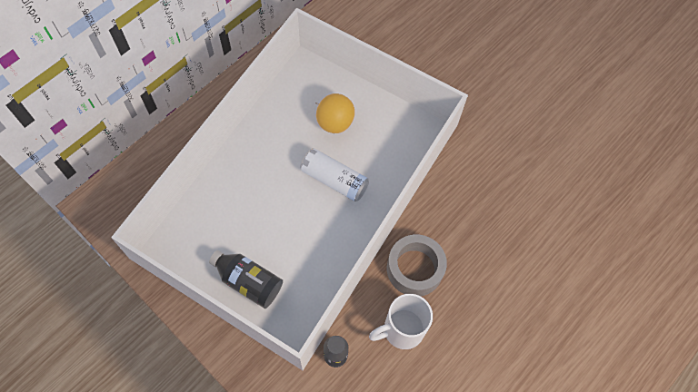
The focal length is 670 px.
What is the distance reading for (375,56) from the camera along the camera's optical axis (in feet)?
4.506

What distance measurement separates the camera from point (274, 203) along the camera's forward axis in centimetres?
134.6

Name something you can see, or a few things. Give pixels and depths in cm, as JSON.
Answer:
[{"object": "mug", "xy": [407, 320], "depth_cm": 125.8}, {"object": "bottle", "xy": [247, 278], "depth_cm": 121.9}]

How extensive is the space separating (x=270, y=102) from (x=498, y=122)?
487mm

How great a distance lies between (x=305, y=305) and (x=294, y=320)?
0.035 m

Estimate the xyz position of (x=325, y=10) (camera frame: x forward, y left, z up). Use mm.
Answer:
(1546, 54, 427)

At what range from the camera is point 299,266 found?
129.6 cm

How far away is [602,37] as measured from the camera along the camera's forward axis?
5.030 ft

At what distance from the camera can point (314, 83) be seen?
4.799ft

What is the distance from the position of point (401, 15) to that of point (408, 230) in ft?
1.719

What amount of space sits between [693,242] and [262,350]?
0.862m

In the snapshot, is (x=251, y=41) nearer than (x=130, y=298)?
Yes

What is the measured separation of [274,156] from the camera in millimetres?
1389

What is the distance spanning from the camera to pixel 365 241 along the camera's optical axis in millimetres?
1319

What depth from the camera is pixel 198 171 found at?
1.357 meters

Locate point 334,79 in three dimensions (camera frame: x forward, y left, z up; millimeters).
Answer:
(1468, 33, 255)

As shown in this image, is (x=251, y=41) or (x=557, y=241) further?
(x=251, y=41)
